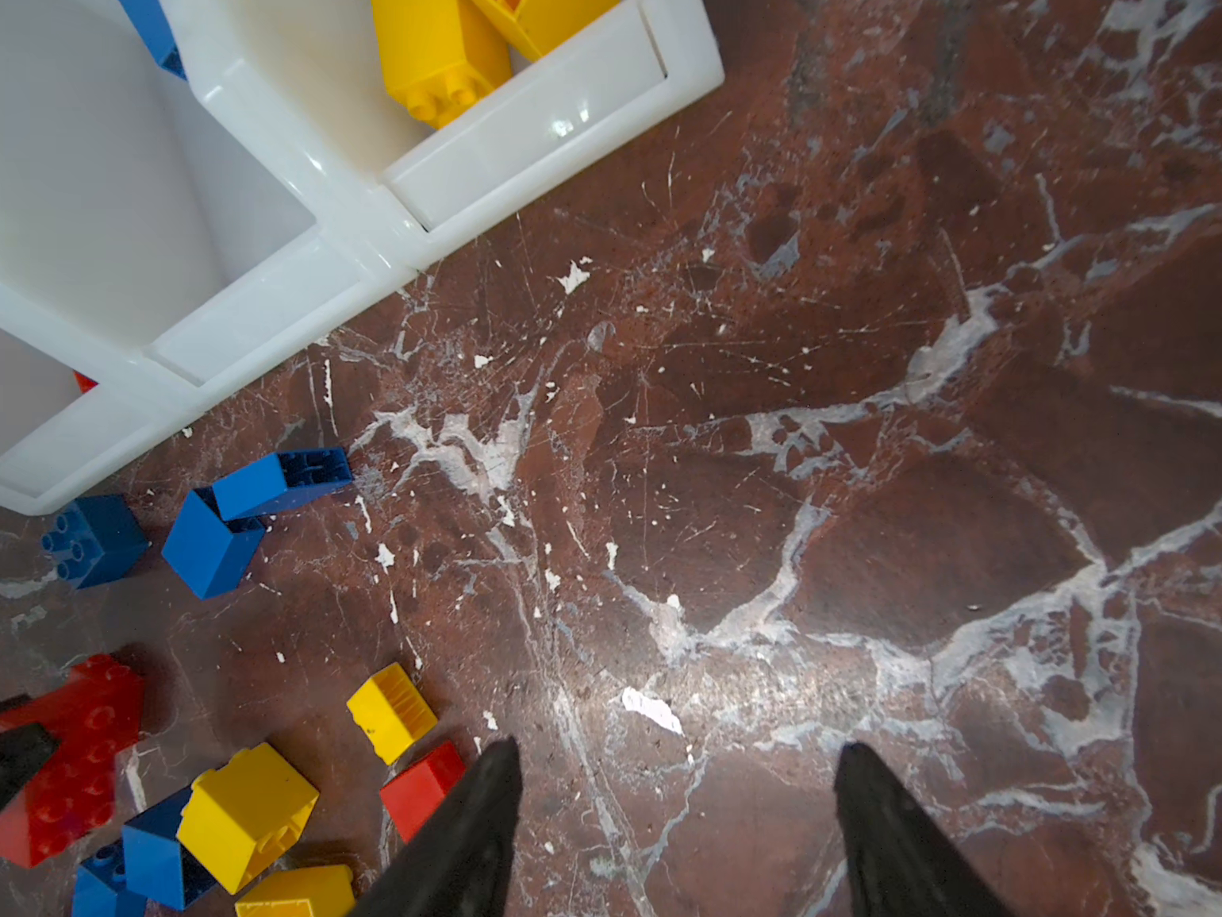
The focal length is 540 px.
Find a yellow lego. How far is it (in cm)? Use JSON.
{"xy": [248, 808], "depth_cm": 24.1}
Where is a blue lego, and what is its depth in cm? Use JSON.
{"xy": [95, 541], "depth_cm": 26.5}
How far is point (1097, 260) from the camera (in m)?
0.159
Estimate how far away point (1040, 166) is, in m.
0.160
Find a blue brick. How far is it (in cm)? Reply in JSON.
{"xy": [296, 478], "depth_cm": 22.1}
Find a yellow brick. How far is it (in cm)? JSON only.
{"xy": [301, 901], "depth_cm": 24.0}
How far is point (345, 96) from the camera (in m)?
0.171
